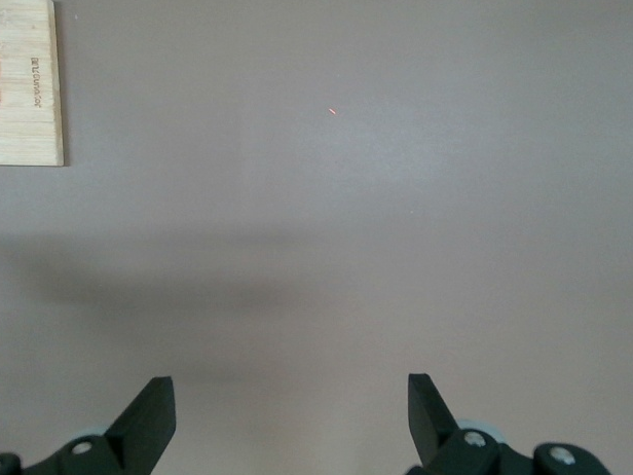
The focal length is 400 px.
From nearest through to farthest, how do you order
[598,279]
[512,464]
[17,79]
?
[512,464] < [17,79] < [598,279]

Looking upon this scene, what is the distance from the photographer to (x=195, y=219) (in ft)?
2.04

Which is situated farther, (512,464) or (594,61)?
(594,61)

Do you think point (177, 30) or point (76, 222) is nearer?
point (177, 30)

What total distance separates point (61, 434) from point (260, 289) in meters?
0.43

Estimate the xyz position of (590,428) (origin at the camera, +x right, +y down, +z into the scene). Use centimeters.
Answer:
(45.7, 31.8, 65.7)

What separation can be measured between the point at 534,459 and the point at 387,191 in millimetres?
530

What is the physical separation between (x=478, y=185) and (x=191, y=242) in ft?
1.49

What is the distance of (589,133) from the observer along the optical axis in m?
0.59

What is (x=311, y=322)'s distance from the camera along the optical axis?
0.64m

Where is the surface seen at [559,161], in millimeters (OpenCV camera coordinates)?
(372, -116, 602)

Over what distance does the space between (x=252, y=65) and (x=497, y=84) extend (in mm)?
368

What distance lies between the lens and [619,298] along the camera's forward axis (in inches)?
24.73

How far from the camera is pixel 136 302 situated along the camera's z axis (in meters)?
0.64

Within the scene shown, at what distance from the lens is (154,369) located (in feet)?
2.14

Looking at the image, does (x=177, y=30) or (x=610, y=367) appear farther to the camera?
(x=610, y=367)

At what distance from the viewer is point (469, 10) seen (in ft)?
1.89

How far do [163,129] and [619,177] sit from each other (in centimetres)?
70.1

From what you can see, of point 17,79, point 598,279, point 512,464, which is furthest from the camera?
point 598,279

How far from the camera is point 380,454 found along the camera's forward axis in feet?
2.19

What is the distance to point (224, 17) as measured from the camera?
0.58 metres

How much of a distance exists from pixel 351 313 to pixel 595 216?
0.41 metres

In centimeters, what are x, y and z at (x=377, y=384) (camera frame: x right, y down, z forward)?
(10.0, 24.0, 65.2)
